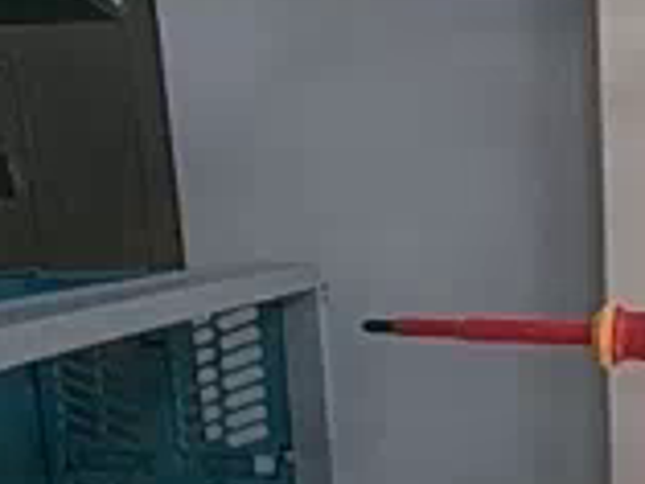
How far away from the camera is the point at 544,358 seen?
0.472 m

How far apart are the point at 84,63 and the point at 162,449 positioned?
212 mm

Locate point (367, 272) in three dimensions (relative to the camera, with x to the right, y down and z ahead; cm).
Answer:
(2.7, 1.8, 51.6)

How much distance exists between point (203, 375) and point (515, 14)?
23.7 centimetres

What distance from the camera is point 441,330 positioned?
369 millimetres

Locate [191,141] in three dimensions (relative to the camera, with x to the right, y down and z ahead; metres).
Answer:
(-0.072, -0.058, 0.561)

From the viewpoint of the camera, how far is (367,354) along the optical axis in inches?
20.55

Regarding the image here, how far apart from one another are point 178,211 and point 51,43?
12.0 centimetres

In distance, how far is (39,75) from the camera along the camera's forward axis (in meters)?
0.488

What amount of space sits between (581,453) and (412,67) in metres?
0.230

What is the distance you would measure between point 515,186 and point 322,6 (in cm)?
14.6

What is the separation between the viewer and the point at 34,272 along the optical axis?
446 mm

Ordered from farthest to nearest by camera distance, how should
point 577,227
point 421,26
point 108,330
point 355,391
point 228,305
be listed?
point 355,391 → point 421,26 → point 577,227 → point 228,305 → point 108,330

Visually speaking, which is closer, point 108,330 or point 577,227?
point 108,330

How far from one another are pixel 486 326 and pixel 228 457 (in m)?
0.139

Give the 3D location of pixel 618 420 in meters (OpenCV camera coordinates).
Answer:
(0.146, 0.089, 0.423)

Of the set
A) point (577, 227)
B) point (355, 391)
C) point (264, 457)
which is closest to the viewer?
point (264, 457)

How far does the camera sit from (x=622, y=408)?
421 millimetres

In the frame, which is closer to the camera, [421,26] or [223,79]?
[421,26]

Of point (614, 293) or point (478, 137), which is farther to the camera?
point (478, 137)

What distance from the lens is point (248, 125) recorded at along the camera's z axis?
54.1 cm

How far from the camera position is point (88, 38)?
52.1 centimetres

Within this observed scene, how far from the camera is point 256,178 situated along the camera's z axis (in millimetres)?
543
